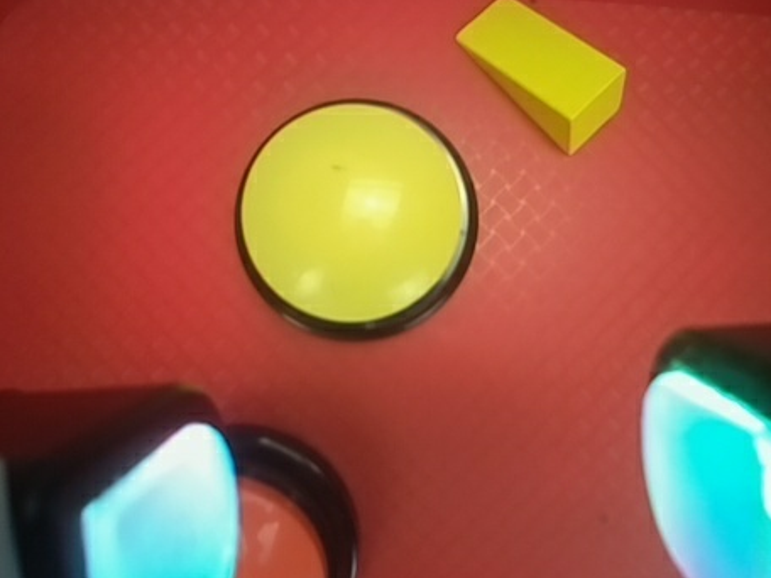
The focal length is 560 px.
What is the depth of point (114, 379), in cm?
20.1
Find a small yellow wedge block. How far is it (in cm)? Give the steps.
Pixel: (562, 81)
Endpoints: (490, 6), (606, 122)
Apparent size = sqrt((606 - 490)^2 + (122 - 6)^2) = 164 px
Actual size: about 6.5 cm
Depth = focal length * actual size / apparent size = 560 * 6.5 / 164 = 22.2 cm
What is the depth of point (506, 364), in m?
0.21
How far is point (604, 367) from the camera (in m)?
0.21
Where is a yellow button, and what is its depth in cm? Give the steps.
Pixel: (359, 205)
Endpoints: (356, 102), (356, 333)
Apparent size = 333 - 102 = 231 px
Actual size: about 7.6 cm
Depth = focal length * actual size / apparent size = 560 * 7.6 / 231 = 18.4 cm
